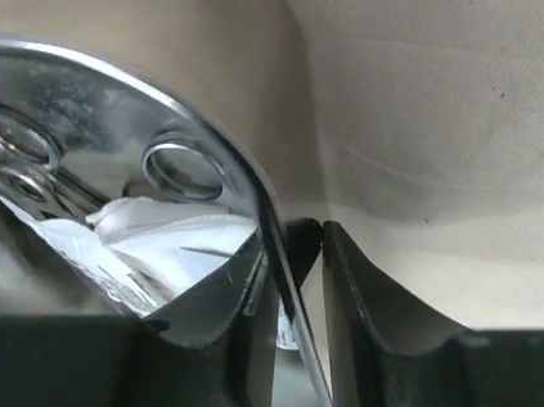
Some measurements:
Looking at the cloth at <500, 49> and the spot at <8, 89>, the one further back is the spot at <8, 89>.
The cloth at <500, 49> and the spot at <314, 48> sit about 1.5 in from each other.
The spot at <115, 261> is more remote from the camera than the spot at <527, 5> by 4.6 in.
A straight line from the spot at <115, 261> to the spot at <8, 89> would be 3.4 in long.
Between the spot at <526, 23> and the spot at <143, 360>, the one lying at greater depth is the spot at <526, 23>.
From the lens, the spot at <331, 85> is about 4.5 in away.
